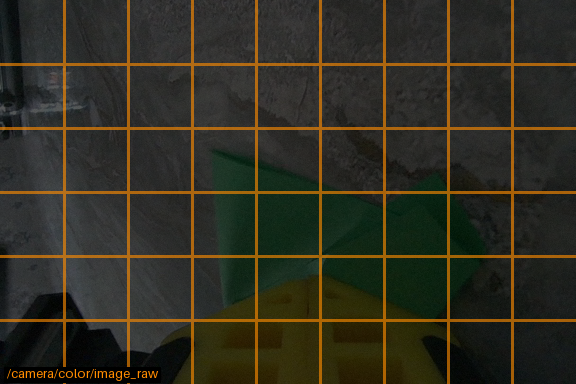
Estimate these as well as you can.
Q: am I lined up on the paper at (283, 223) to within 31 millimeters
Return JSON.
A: {"answer": true}
